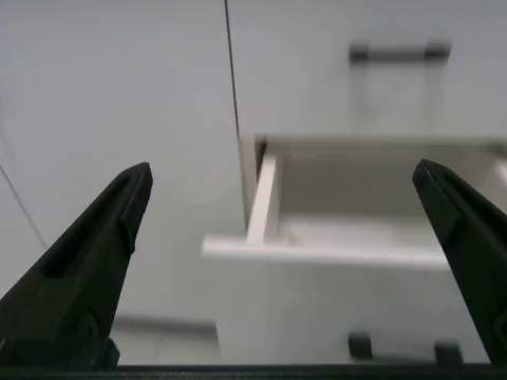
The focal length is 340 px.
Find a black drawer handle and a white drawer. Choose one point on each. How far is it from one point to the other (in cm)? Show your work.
Black drawer handle: at (432, 54), depth ≈ 36.8 cm
White drawer: at (484, 96), depth ≈ 39.1 cm
Offset across the image ≈ 8.1 cm
Depth offset = 39.1 - 36.8 = 2.3 cm
Distance = √(offset across the image² + depth offset²) = √(8.1² + 2.3²) = 8.4 cm
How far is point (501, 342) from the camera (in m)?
0.086
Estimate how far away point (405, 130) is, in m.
0.419
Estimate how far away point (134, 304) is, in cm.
65.9
